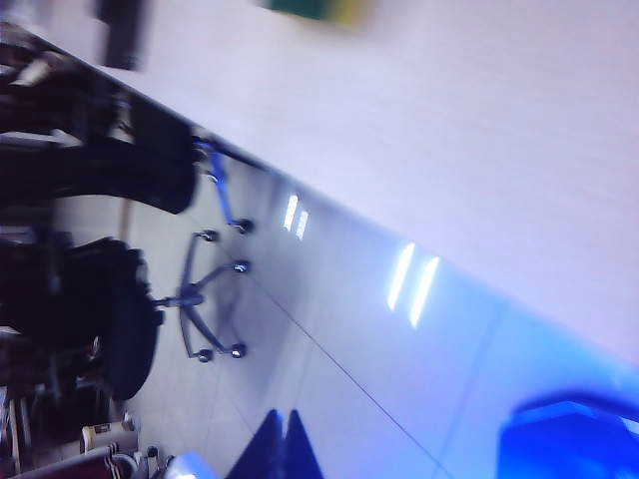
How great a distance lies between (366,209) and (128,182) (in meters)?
1.326

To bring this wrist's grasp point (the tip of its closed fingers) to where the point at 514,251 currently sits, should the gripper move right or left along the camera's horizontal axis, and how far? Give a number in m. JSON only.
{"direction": "right", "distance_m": 0.093}

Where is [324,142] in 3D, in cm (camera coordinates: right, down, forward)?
(0.0, -6.8, 31.9)

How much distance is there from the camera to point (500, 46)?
0.212 m

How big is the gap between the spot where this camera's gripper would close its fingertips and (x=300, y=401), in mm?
1491

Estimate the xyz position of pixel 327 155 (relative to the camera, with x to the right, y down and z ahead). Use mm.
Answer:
(2, -58, 316)

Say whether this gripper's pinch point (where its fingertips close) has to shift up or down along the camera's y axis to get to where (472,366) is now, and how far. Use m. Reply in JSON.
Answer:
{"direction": "down", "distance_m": 0.236}

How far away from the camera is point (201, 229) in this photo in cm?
206.0

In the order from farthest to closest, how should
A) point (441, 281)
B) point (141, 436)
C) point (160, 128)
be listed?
1. point (141, 436)
2. point (160, 128)
3. point (441, 281)

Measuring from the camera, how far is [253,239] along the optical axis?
1711 mm

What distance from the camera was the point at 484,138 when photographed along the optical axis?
0.217 metres

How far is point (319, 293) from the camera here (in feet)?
4.552

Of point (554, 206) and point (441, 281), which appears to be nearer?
point (554, 206)

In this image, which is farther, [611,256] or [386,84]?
[386,84]

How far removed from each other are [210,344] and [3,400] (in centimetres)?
199.0

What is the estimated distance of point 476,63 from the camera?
8.73 inches

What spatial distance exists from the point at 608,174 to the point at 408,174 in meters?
0.102

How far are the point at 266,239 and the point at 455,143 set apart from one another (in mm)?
1437

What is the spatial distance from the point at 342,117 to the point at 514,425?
79.5 centimetres

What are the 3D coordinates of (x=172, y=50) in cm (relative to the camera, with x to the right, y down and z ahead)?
(-19.5, -23.9, 58.2)

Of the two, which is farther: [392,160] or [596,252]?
[392,160]

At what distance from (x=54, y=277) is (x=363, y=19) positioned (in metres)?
1.628

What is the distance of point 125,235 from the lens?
9.772 feet

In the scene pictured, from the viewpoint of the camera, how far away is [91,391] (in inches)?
127.20

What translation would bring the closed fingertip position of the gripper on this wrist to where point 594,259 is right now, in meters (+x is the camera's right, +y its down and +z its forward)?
(0.113, -0.029, 0.080)

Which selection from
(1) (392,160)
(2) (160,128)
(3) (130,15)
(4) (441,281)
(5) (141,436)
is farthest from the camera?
(5) (141,436)

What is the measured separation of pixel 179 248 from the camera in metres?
2.236
